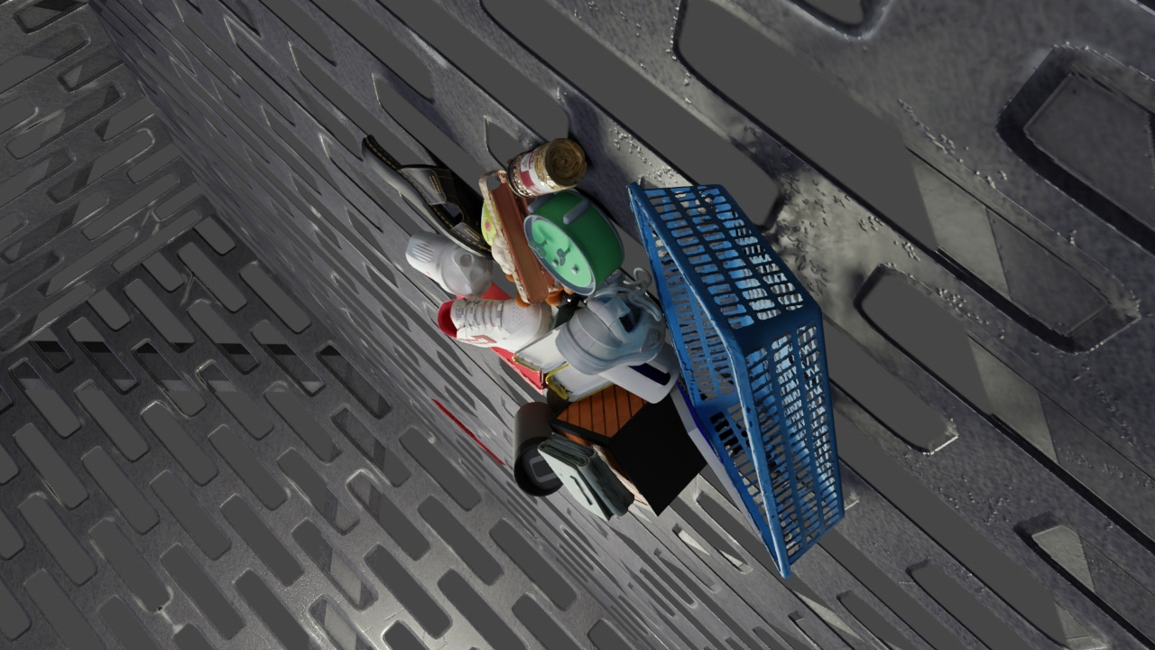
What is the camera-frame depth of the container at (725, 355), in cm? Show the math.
Edge pixels: (677, 187), (790, 574)
Actual span across the view ≈ 39.4 cm
Span in the image = √((790 − 677)² + (574 − 187)²) = 403 px
Focal length ≈ 830 px
Distance = focal length × actual span / span in the image = 830 × 39.4 / 403 = 81.1 cm
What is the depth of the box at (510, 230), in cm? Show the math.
Edge pixels: (485, 173), (540, 303)
Actual span across the view ≈ 18.1 cm
Span in the image = √((540 − 485)² + (303 − 173)²) = 141 px
Distance = focal length × actual span / span in the image = 830 × 18.1 / 141 = 106.5 cm
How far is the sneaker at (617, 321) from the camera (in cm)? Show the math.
Edge pixels: (557, 348), (662, 310)
Actual span across the view ≈ 12.7 cm
Span in the image = √((662 − 557)² + (348 − 310)²) = 112 px
Distance = focal length × actual span / span in the image = 830 × 12.7 / 112 = 94.1 cm
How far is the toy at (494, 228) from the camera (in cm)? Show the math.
Edge pixels: (484, 198), (512, 275)
Actual span across the view ≈ 11.6 cm
Span in the image = √((512 − 484)² + (275 − 198)²) = 82 px
Distance = focal length × actual span / span in the image = 830 × 11.6 / 82 = 117.4 cm
